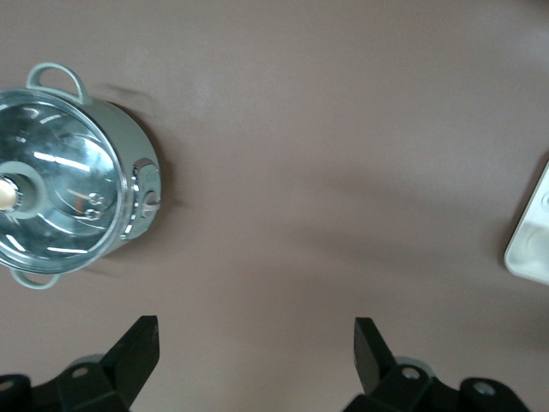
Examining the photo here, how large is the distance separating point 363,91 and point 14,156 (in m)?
0.51

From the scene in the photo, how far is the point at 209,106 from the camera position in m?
0.53

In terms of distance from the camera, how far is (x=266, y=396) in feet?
2.10

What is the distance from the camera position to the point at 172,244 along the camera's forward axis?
580 mm

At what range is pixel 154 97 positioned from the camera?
53.0 cm

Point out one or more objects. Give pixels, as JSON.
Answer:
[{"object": "glass lid", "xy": [61, 206]}]

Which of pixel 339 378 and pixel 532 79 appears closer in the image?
pixel 532 79

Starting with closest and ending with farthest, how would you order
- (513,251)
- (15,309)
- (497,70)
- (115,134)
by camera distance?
(115,134)
(497,70)
(513,251)
(15,309)

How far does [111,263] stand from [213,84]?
1.179 ft

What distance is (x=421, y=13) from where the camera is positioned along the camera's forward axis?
496mm

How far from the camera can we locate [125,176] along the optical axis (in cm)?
42.8

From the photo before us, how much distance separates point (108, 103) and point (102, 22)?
0.431 ft

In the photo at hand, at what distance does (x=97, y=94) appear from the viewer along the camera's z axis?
0.53 meters

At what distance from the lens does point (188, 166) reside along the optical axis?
552 mm

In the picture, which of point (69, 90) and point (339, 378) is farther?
point (339, 378)

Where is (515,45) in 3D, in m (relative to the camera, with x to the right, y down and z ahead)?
(0.363, -0.249, 0.502)

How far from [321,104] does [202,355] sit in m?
0.50

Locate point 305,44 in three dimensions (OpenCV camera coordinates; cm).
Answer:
(4.4, -25.5, 50.9)
